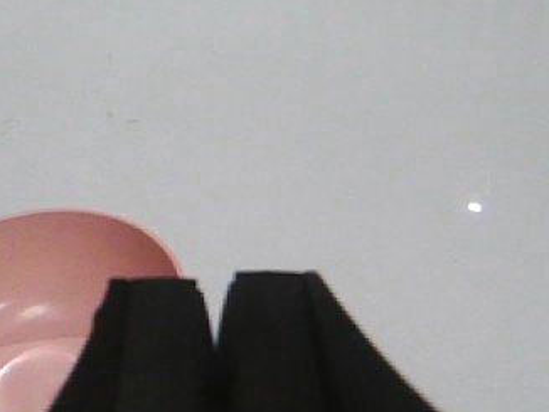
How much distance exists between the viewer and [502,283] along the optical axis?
471 mm

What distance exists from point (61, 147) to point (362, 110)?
0.219 meters

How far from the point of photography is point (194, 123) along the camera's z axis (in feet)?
1.941

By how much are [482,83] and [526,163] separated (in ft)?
0.356

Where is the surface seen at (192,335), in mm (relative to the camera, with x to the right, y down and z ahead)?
(-9, 15, 96)

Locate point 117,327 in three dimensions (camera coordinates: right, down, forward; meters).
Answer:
(-0.018, 0.014, 0.097)

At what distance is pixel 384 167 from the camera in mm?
555

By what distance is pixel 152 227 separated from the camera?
49.8 cm

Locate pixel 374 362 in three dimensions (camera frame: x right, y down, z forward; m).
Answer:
(0.010, 0.016, 0.092)

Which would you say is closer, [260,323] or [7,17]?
[260,323]

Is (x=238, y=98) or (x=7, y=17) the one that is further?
(x=7, y=17)

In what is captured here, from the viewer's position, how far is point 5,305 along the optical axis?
1.323ft

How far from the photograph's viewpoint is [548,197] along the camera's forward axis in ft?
1.750

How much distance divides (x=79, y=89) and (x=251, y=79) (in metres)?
0.135

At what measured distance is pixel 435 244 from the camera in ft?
1.623

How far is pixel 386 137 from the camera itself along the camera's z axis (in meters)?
0.583

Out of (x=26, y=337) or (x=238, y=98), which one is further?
(x=238, y=98)

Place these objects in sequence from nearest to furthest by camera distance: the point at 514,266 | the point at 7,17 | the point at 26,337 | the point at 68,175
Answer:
the point at 26,337, the point at 514,266, the point at 68,175, the point at 7,17

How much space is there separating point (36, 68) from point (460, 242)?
1.192 feet

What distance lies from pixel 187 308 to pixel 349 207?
42.2cm

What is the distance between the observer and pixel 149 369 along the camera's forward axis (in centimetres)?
9.0

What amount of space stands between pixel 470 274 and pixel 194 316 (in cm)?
39.3

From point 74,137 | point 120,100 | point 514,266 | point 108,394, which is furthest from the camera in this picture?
point 120,100
